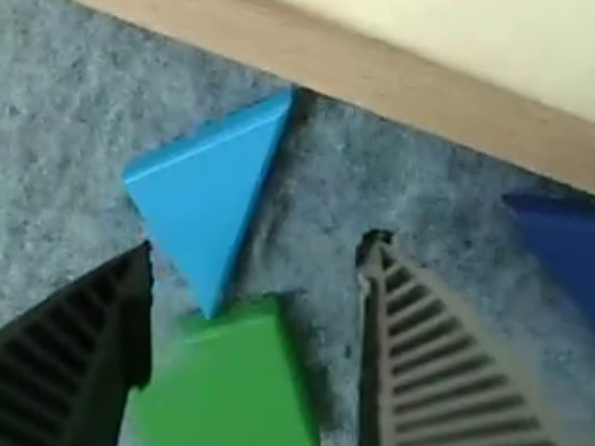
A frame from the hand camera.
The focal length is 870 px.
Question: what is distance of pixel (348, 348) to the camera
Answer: 18.2 cm

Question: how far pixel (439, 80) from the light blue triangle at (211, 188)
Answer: 4.3 cm

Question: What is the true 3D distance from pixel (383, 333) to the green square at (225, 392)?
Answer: 7.4 cm

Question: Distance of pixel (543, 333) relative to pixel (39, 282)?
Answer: 10.0 cm

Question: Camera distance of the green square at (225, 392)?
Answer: 17.4 cm

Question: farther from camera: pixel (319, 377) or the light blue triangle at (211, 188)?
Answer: pixel (319, 377)

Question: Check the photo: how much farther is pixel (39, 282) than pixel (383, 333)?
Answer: 6.7 cm

